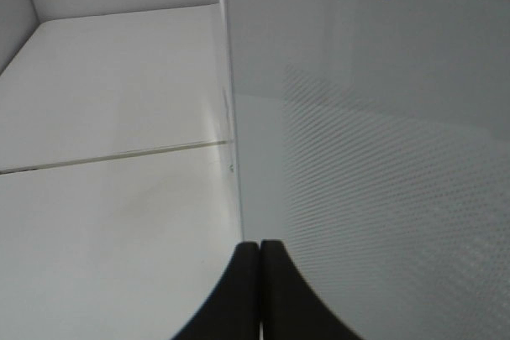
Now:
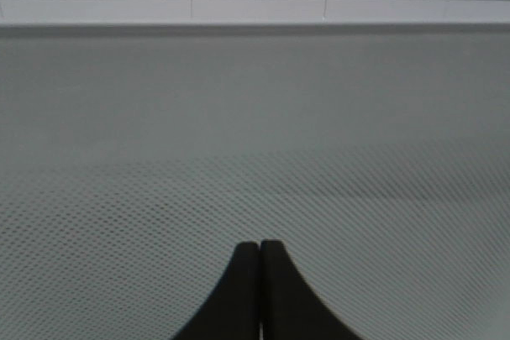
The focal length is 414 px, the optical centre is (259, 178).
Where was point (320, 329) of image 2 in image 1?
on the gripper
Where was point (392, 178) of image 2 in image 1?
out of view
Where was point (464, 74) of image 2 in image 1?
out of view
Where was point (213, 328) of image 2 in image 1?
on the gripper
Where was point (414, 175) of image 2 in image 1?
out of view
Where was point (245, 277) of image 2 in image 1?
on the gripper
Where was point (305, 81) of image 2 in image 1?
out of view
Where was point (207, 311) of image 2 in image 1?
on the gripper
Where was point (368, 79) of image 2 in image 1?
out of view
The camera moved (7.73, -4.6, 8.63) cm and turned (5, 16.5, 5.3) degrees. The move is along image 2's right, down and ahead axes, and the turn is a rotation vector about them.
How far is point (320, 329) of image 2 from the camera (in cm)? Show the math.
Match in image 1: it moves with the camera, so can't triangulate
Depth by eye ≈ 7.5 cm
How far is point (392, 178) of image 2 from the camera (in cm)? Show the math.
Match in image 1: out of view, so can't triangulate
Depth by eye ≈ 30.4 cm
